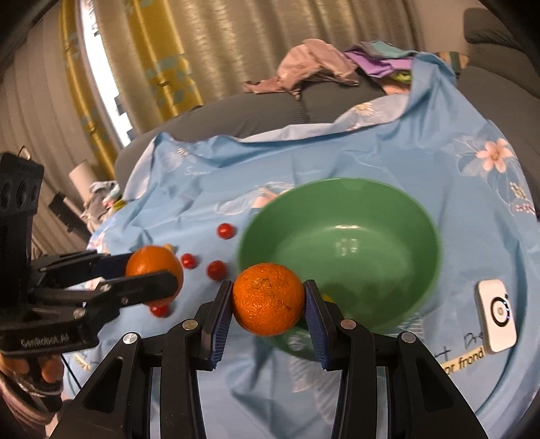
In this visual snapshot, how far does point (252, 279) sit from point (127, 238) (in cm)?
45.4

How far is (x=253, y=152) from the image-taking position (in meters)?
0.592

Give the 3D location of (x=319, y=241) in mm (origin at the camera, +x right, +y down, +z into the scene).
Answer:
(68, 14, 276)

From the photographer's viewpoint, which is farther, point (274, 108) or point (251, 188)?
point (274, 108)

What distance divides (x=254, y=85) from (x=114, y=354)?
74.4 centimetres

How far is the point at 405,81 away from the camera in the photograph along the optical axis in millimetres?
393

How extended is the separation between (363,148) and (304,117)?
233 mm

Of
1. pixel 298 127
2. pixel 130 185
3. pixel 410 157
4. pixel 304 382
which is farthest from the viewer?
pixel 130 185

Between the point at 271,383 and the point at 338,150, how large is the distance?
504 mm

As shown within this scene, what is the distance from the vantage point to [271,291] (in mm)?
98

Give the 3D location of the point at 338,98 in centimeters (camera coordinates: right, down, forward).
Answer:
(20.7, -40.0, 50.5)

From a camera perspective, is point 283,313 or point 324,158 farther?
point 324,158

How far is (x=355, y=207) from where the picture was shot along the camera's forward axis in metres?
0.260

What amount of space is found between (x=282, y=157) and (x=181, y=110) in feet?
2.437

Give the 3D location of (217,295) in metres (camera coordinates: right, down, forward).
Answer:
(-0.026, 0.032, 0.100)

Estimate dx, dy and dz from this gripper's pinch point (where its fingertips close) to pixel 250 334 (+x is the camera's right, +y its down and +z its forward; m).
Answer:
(-0.018, 0.062, 0.053)

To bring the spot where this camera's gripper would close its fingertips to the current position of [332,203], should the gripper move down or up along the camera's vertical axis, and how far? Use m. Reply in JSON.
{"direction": "up", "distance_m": 0.074}

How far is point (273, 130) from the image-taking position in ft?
1.842

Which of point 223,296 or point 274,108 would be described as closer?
point 223,296

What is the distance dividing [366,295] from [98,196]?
0.975m

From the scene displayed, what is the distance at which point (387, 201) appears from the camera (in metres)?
0.224

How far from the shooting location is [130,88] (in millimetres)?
718

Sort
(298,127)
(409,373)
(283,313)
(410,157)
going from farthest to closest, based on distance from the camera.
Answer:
(298,127) > (410,157) > (283,313) > (409,373)

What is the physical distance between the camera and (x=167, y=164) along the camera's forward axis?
0.601 meters

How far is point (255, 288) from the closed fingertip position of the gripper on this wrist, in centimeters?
3.1

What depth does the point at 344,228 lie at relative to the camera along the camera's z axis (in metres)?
0.274

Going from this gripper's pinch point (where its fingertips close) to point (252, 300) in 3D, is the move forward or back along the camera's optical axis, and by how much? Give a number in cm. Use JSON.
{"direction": "back", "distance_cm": 3.2}
